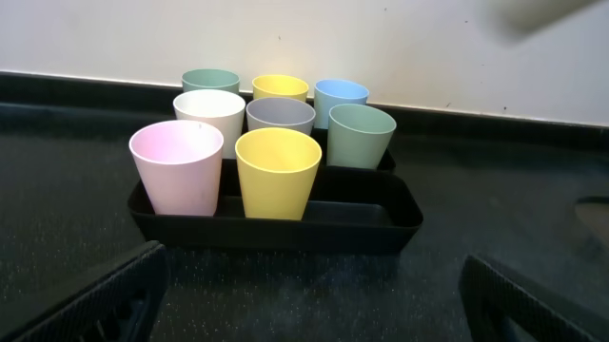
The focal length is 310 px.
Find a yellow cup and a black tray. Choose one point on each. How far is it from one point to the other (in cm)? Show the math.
Yellow cup: pixel (278, 151), depth: about 31.5 cm
Black tray: pixel (363, 203), depth: about 36.1 cm
Difference across the image: about 11.2 cm
Depth difference = 36.1 - 31.5 = 4.6 cm
Straight-line distance = sqrt(difference across the image^2 + depth difference^2) = sqrt(11.2^2 + 4.6^2) = 12.1 cm
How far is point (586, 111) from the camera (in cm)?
54.3
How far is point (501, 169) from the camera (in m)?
0.488
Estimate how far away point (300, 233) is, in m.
0.277
